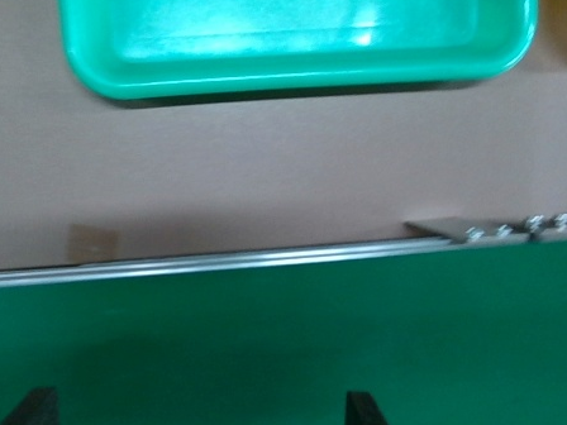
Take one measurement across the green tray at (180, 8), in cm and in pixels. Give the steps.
Physical size ≈ 25.1 cm
Edges: (61, 9), (535, 9)
Size in pixels = 535 - 61 = 474 px
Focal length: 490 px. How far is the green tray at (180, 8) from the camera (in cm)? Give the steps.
Depth = focal length × physical size / size in pixels = 490 × 25.1 / 474 = 25.9 cm
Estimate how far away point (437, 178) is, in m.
0.298
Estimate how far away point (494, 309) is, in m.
0.237
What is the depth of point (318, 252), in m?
0.239
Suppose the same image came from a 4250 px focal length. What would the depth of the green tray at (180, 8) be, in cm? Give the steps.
Depth = focal length × physical size / size in pixels = 4250 × 25.1 / 474 = 225.1 cm
